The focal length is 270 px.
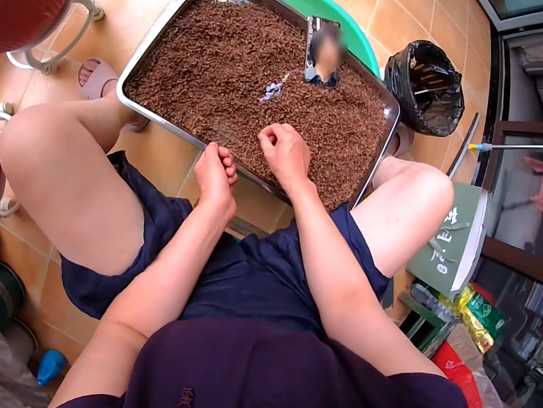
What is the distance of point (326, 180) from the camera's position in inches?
23.74

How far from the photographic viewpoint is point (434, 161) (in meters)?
0.983

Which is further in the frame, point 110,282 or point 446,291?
point 446,291

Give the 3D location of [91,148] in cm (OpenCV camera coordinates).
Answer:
(-23.6, -7.4, 28.9)

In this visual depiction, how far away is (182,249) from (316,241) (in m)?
0.209

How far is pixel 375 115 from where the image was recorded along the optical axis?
0.620 meters

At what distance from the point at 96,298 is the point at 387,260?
0.446 m

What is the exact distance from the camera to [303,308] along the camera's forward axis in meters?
0.389

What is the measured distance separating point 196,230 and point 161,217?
0.053 m

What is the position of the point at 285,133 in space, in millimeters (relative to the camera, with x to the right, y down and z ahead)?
(27, -128, 475)

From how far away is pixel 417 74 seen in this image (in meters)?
0.714

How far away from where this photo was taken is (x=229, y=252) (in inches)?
17.89

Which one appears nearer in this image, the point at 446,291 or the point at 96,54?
the point at 96,54

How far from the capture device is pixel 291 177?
17.97 inches

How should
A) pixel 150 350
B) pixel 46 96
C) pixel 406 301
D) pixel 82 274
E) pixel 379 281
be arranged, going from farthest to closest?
pixel 406 301 > pixel 46 96 > pixel 379 281 > pixel 82 274 > pixel 150 350

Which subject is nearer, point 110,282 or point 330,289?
point 110,282

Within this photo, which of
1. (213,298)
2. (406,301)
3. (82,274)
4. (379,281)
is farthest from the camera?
(406,301)

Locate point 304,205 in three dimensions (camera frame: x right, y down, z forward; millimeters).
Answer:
(56, 2, 442)

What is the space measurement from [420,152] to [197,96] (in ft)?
2.958

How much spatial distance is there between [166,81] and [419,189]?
50.9cm

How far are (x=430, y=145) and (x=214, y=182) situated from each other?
3.257ft

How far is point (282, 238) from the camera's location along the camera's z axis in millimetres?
464

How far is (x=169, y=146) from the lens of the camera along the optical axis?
2.209ft
